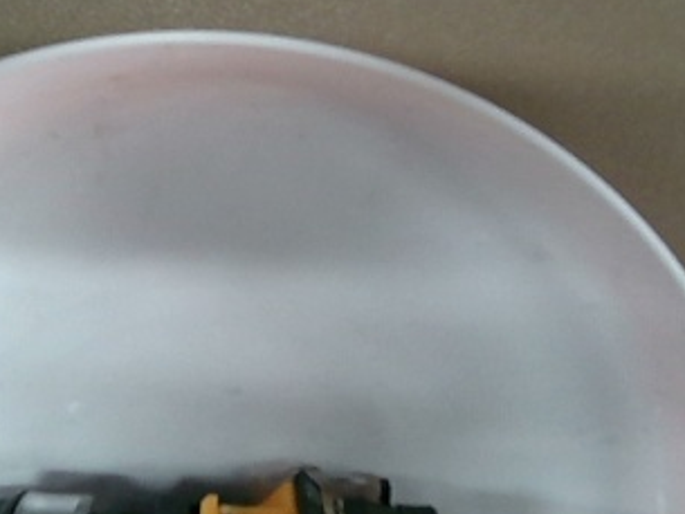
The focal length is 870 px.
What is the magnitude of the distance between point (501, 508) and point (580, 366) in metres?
0.031

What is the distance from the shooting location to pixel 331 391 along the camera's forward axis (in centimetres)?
15.4

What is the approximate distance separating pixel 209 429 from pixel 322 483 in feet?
0.072

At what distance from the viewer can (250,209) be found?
0.142 metres

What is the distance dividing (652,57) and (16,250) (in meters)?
0.110

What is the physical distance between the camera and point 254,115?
0.444 feet

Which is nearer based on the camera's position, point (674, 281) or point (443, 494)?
point (674, 281)

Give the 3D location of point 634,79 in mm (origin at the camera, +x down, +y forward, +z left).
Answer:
(-29, 147, -48)

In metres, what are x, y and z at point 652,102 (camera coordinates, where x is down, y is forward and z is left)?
(-0.026, 0.148, -0.051)

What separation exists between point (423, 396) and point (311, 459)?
0.075 feet

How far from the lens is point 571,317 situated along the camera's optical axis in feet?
0.495

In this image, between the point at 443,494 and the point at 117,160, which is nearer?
the point at 117,160

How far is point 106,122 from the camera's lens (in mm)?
134

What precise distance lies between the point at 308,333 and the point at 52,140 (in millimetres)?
53

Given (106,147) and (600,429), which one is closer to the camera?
(106,147)

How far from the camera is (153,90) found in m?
0.131

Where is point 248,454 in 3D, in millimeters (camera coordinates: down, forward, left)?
(35, 155, 17)

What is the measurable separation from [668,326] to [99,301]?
0.092 metres

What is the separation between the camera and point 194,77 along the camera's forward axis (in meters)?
0.129

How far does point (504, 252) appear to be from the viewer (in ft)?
0.482

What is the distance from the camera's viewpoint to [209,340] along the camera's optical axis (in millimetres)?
149
